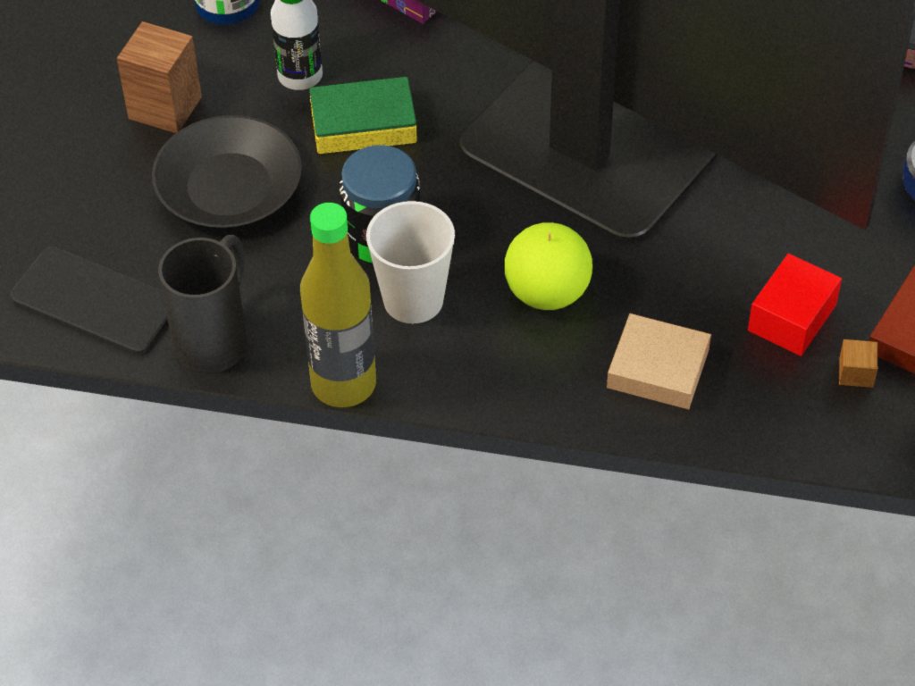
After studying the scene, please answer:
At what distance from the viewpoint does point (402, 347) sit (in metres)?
1.986

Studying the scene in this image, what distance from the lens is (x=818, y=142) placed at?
6.273 ft

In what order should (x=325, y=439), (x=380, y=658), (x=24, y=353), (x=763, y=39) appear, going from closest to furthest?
(x=763, y=39) → (x=24, y=353) → (x=380, y=658) → (x=325, y=439)

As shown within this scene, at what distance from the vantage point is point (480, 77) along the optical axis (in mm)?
2193

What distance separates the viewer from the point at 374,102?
2131 millimetres

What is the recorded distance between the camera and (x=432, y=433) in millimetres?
1941

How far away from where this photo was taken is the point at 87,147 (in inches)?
84.29

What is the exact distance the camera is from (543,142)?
6.970 feet

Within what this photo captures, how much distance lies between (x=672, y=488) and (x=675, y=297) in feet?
3.136

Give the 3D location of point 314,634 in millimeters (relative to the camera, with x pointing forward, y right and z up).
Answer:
(2808, -187, -381)

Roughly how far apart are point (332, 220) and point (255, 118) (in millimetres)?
385

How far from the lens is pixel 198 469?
296.6 centimetres

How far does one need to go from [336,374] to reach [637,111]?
397 mm

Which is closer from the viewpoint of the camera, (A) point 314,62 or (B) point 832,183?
(B) point 832,183

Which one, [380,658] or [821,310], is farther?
[380,658]

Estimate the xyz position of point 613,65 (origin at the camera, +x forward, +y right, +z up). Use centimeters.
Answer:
(200.8, 14.6, 25.9)

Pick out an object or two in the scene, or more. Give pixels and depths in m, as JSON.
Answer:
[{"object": "block", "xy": [858, 363], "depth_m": 1.931}]

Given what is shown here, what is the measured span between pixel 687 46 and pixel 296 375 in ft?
1.520
